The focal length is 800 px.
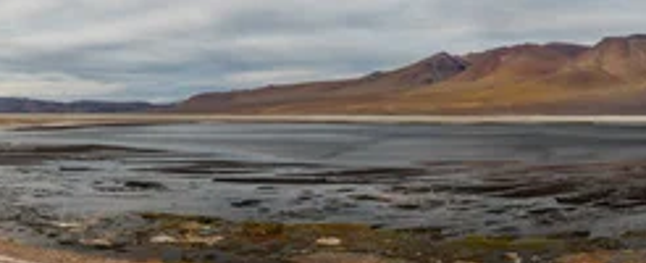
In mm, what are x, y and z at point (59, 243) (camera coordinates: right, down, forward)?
(-9487, 4112, 31282)

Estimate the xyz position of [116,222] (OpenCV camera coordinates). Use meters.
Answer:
(-8.72, 3.94, 36.49)

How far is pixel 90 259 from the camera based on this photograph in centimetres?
2653

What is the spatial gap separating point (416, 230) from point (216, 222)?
29.7ft

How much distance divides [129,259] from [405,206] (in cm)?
1572

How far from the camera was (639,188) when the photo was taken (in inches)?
1805

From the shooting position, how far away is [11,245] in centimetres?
2827

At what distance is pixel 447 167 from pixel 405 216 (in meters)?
28.9

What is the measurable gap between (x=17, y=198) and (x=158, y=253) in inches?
768

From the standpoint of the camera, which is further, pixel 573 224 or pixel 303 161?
pixel 303 161

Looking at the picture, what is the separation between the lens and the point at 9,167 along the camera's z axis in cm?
6866

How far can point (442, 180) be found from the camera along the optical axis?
53179mm

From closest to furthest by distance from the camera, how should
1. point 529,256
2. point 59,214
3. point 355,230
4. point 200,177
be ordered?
point 529,256 < point 355,230 < point 59,214 < point 200,177

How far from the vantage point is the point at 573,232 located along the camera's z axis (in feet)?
102

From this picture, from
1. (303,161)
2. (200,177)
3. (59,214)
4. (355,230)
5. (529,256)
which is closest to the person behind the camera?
(529,256)

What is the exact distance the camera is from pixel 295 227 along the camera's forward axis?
33.9m

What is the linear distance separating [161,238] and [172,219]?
4589 mm

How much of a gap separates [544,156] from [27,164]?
1824 inches

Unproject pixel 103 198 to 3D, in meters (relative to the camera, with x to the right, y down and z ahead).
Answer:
(-11.54, 3.62, 45.51)

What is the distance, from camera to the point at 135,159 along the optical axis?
79.5 m

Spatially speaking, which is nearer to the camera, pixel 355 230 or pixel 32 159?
pixel 355 230

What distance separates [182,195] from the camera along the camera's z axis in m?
46.7

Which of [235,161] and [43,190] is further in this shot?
[235,161]
